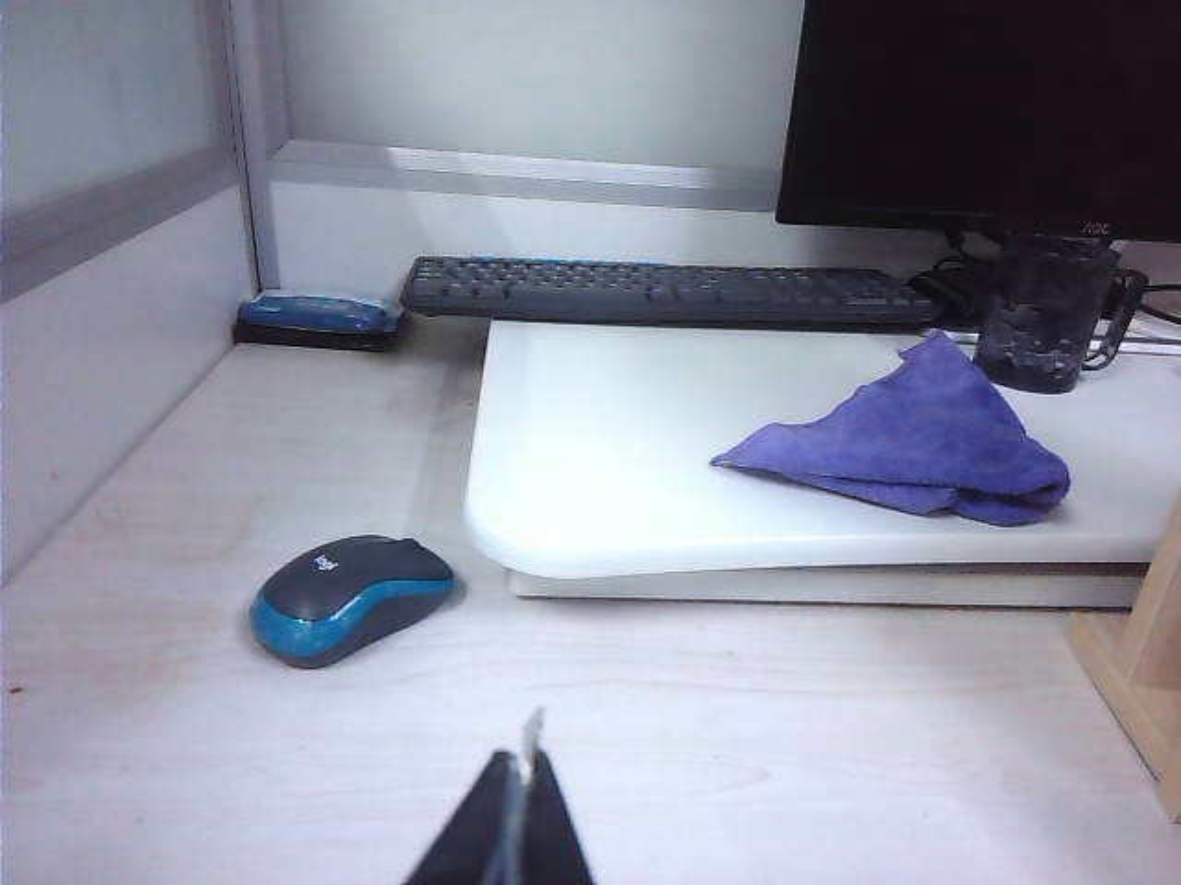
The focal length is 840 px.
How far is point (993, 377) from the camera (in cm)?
62.7
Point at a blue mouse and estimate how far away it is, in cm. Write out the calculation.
Position in the image: (358, 589)
Edges: (325, 547), (372, 641)
Size in the image = √((372 − 325)² + (641 − 547)²) = 105 px
Physical size ≈ 4.8 cm
Distance from the camera = focal length × physical size ÷ size in the image = 840 × 4.8 ÷ 105 = 38.4 cm
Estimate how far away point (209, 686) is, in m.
0.352
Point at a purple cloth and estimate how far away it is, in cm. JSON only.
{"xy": [925, 441], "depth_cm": 43.3}
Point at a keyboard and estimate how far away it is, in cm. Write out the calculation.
Position in the image: (617, 294)
Edges: (405, 286), (936, 303)
Size in the image = √((936 − 405)² + (303 − 286)²) = 531 px
Physical size ≈ 44.0 cm
Distance from the camera = focal length × physical size ÷ size in the image = 840 × 44.0 ÷ 531 = 69.6 cm
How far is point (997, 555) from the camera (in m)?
0.417
